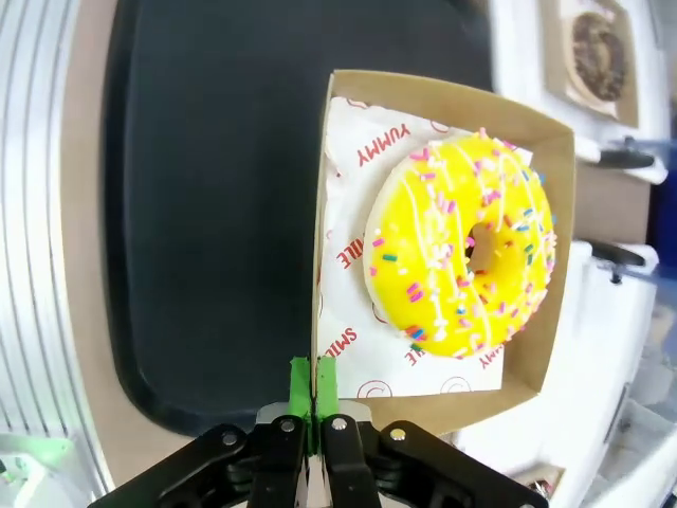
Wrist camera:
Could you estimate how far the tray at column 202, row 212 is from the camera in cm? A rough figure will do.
The z-distance from the camera to the tray at column 202, row 212 is 23 centimeters.
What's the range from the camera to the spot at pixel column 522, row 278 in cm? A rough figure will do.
The photo places the spot at pixel column 522, row 278 at a depth of 13 centimeters.
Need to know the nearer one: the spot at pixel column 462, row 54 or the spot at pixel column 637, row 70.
Looking at the spot at pixel column 462, row 54 and the spot at pixel column 637, row 70, the camera sits closer to the spot at pixel column 462, row 54.
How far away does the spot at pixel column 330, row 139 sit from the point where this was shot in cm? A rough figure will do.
The range from the camera to the spot at pixel column 330, row 139 is 13 centimeters.
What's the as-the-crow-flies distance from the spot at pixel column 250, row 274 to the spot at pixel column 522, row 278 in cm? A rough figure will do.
The distance separating the spot at pixel column 250, row 274 and the spot at pixel column 522, row 278 is roughly 17 centimeters.
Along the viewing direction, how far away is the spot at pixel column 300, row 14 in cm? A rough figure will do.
The spot at pixel column 300, row 14 is at a depth of 22 centimeters.
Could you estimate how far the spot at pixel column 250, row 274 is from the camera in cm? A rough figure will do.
From the lens, the spot at pixel column 250, row 274 is about 24 centimeters away.
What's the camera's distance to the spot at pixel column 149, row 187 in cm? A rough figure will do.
The distance from the camera to the spot at pixel column 149, row 187 is 22 centimeters.
